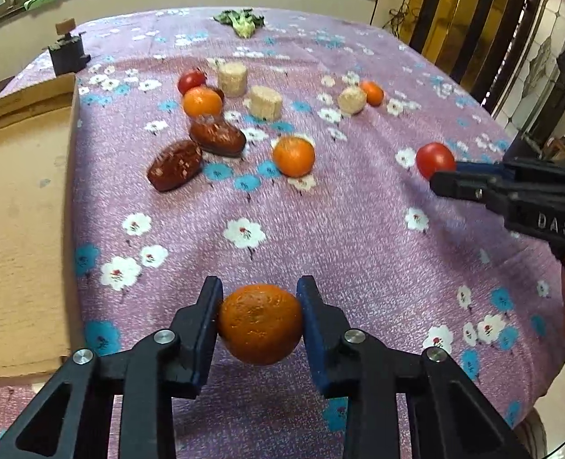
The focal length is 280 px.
[request] How far away from the viewer does the tomato at (x=434, y=158) sit, in inches? Round it.
[reply] 7 in
[request] Say the depth of the orange mandarin at (x=260, y=324). Answer in inches. Round it.
[reply] 4 in
[request] i need the depth for point (x=223, y=252)
Answer in inches. Round it.
[reply] 7 in
[request] From the camera, how far is point (x=218, y=384), in inches? Round it.
[reply] 5 in
[request] Need depth of point (x=357, y=376) from the camera. Answer in inches. Round it.
[reply] 3 in
[request] Point (x=357, y=376) to point (x=127, y=206), how far, in inches? Round it.
[reply] 7 in
[request] depth of point (x=316, y=13)
Answer in inches. Round it.
[reply] 44 in
[request] camera to point (x=464, y=320) distance pls
Answer in inches. Round it.
[reply] 6 in
